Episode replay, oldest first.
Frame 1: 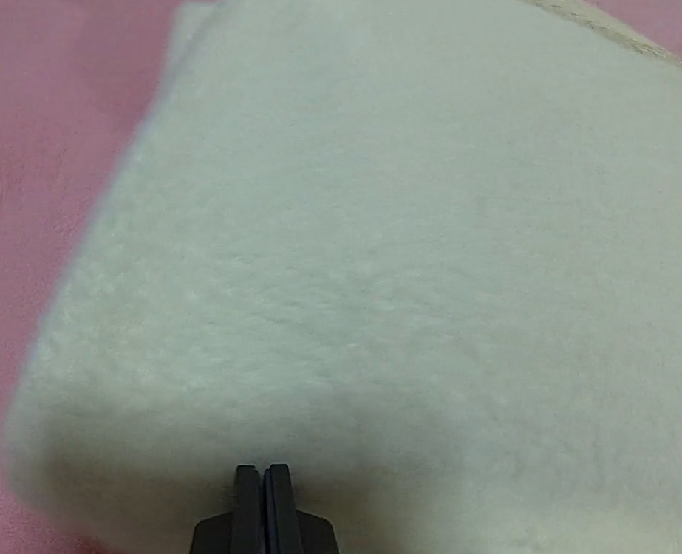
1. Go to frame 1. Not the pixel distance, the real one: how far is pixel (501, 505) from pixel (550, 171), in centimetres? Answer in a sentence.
The actual distance between pixel (501, 505) and pixel (550, 171) is close to 12.1 cm.
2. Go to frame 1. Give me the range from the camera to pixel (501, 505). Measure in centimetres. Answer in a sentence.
Pixel (501, 505) has a depth from the camera of 11.9 cm.
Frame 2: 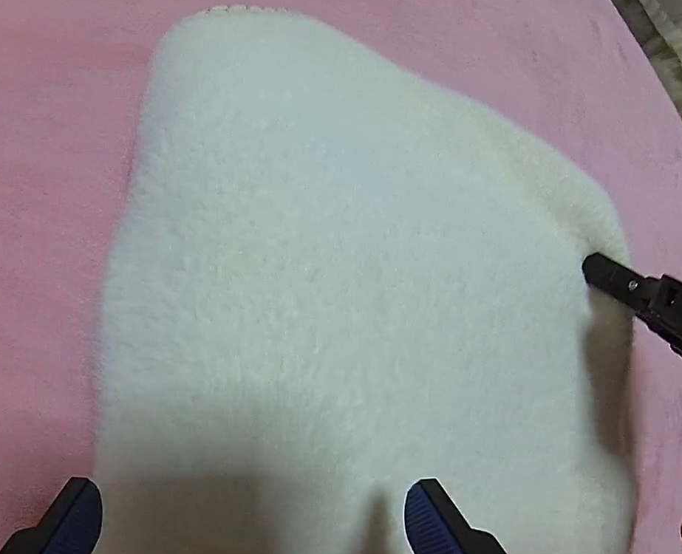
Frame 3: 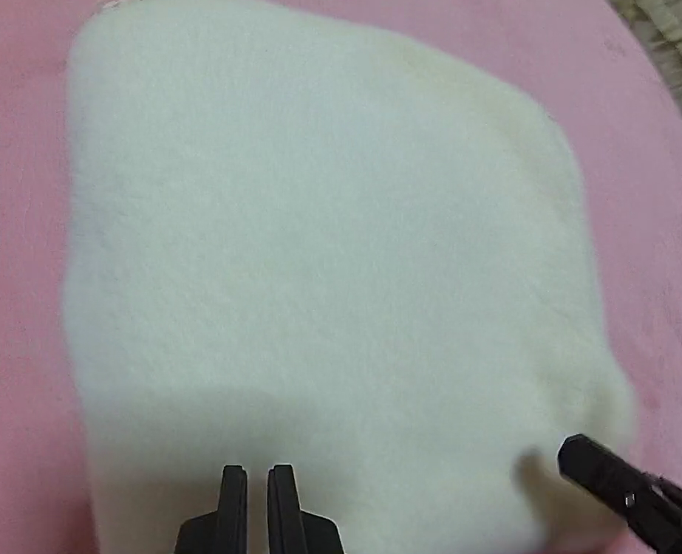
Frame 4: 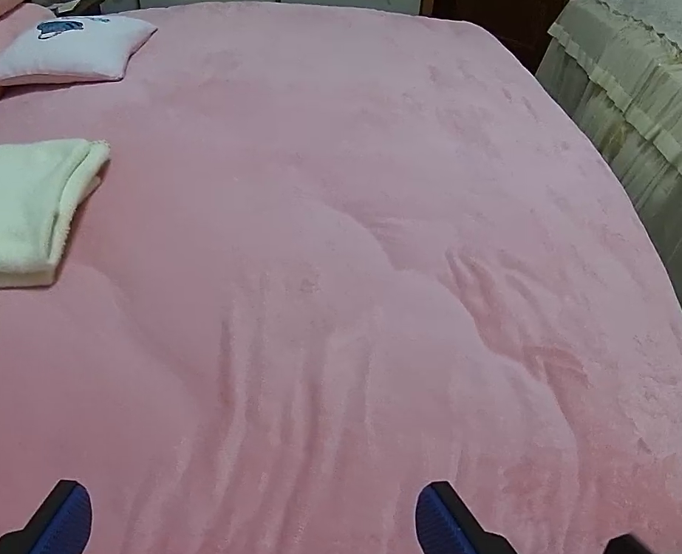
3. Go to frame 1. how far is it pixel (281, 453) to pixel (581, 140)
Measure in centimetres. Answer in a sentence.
A string stretched from pixel (281, 453) to pixel (581, 140) would measure 17.0 cm.
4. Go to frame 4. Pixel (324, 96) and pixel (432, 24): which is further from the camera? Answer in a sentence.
Out of pixel (324, 96) and pixel (432, 24), the one further from the camera is pixel (432, 24).
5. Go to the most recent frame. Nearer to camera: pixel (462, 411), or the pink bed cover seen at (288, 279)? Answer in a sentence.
Between pixel (462, 411) and the pink bed cover seen at (288, 279), the one more in the foreground is pixel (462, 411).
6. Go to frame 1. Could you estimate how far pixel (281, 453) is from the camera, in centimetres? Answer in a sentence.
Pixel (281, 453) sits 11.9 cm from the camera.
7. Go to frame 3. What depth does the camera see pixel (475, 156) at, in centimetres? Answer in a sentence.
In camera coordinates, pixel (475, 156) has a depth of 24.9 cm.
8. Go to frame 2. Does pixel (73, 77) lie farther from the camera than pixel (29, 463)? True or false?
true
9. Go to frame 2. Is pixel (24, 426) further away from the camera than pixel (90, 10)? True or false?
false
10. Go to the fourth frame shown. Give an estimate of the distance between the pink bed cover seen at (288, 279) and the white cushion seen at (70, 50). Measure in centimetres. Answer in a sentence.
Measured point to point, the pink bed cover seen at (288, 279) and the white cushion seen at (70, 50) are 93.7 cm apart.
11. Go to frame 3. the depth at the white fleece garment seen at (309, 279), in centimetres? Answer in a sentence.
The depth of the white fleece garment seen at (309, 279) is 17.8 cm.
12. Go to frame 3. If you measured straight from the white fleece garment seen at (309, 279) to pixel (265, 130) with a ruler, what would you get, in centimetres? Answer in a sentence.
Taking depth into account, the white fleece garment seen at (309, 279) and pixel (265, 130) are 7.7 cm apart.
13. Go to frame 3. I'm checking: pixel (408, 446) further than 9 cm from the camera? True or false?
true
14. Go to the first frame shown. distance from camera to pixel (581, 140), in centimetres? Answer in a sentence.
Measured from the camera, pixel (581, 140) is 16.9 cm away.
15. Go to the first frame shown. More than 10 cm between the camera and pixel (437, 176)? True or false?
true
